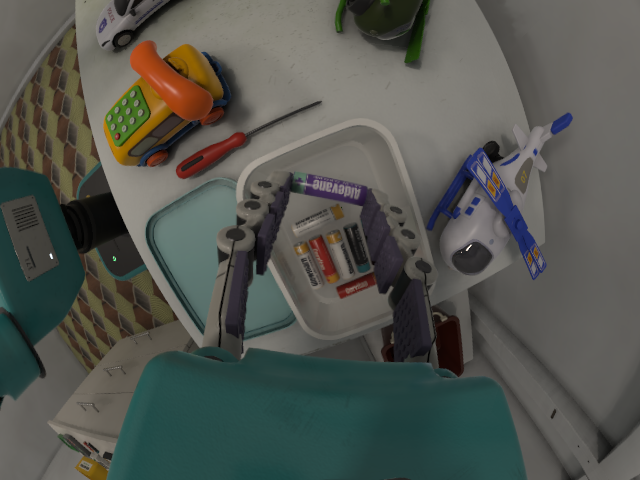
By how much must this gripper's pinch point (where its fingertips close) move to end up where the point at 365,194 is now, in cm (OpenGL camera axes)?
(2.5, 1.1, -1.1)

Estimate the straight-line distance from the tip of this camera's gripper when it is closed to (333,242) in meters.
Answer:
0.09

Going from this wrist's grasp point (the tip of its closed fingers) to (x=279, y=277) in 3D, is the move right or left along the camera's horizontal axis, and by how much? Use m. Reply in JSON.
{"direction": "left", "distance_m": 0.038}

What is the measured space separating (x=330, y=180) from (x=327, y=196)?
1.0 centimetres

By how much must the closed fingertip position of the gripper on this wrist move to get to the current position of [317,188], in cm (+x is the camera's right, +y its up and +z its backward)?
(-0.6, 1.4, -0.8)

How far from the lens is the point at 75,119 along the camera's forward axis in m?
0.80

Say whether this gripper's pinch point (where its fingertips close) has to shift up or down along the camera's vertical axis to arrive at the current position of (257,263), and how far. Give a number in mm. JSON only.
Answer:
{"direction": "down", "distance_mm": 28}

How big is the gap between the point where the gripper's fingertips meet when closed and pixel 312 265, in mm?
106

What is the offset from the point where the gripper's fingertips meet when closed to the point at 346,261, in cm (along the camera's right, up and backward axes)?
(2.1, -3.9, -9.5)

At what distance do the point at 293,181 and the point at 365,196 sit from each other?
47 millimetres

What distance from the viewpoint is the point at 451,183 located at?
0.23 m

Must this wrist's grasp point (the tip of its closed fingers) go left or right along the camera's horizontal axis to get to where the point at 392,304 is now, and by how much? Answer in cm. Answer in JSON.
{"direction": "right", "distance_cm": 2.8}

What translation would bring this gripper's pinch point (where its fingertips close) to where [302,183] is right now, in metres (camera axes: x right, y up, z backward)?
(-0.016, 0.017, -0.007)

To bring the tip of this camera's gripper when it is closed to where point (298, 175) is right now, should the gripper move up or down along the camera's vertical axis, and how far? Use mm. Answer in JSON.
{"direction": "up", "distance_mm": 22}

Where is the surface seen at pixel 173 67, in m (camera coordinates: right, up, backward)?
(-0.115, 0.136, -0.144)

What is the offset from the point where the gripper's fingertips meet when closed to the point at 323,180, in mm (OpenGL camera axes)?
(-2, 19, -9)

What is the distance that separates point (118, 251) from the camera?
30.57 inches

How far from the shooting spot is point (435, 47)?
19.5 cm

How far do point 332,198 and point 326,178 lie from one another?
0.044 feet

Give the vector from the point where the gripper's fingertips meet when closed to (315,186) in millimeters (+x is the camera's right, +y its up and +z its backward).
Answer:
(-7, 15, -8)
